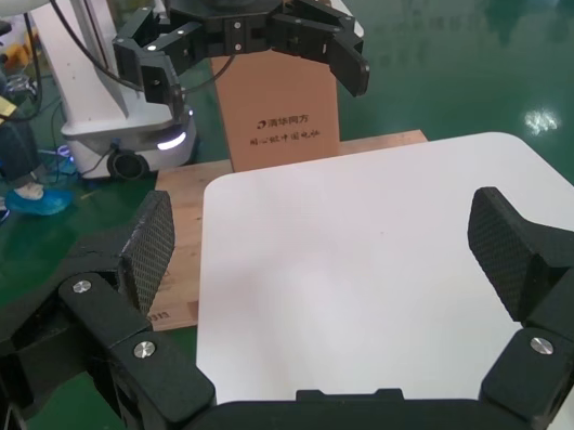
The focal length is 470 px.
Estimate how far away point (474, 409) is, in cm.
6.8
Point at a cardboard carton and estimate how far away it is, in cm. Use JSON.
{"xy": [279, 116], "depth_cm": 131.6}
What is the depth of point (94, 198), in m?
2.078
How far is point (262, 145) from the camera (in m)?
1.365
